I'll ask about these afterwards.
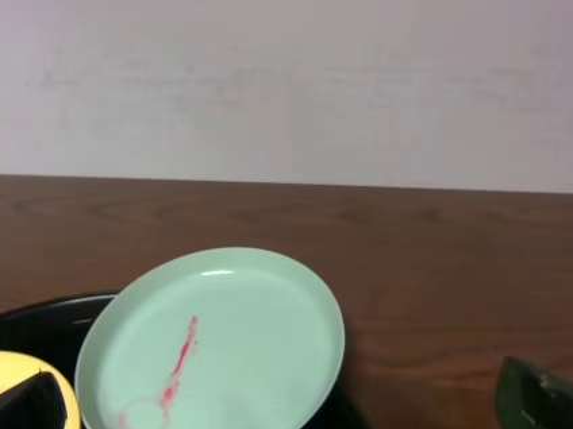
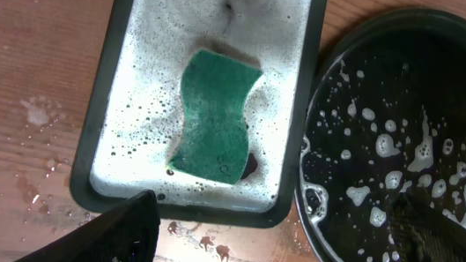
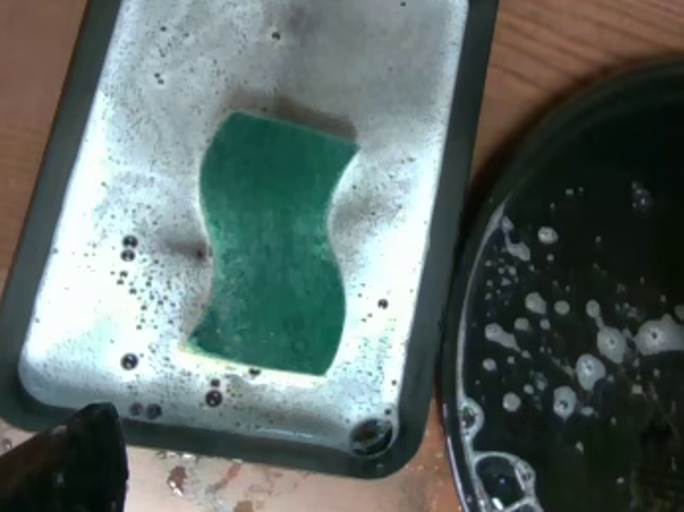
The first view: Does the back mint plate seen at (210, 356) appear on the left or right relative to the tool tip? Left, I think.
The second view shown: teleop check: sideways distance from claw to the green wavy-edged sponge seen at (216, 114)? Looks like 5.3 cm to the left.
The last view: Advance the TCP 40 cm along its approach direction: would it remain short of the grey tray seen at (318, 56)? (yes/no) no
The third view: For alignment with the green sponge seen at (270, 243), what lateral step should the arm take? For the green sponge seen at (270, 243): 5.0 cm to the left.
